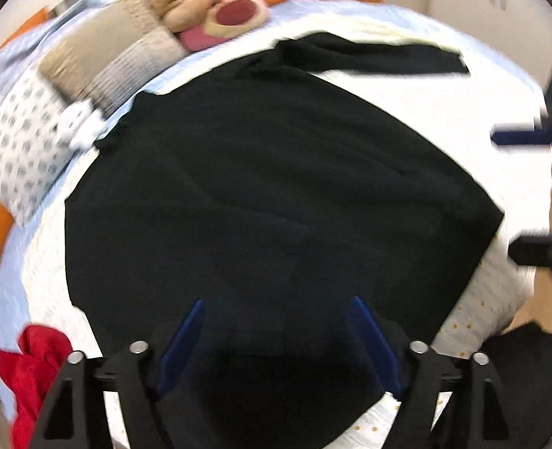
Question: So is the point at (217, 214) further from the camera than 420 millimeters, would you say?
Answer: nope

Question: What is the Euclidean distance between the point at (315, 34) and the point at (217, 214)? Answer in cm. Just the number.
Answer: 38.0

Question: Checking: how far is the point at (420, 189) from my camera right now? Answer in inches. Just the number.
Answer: 8.3

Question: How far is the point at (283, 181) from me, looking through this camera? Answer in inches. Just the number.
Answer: 9.5

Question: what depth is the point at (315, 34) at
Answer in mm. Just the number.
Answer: 337

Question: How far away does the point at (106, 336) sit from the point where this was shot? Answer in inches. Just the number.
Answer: 8.9

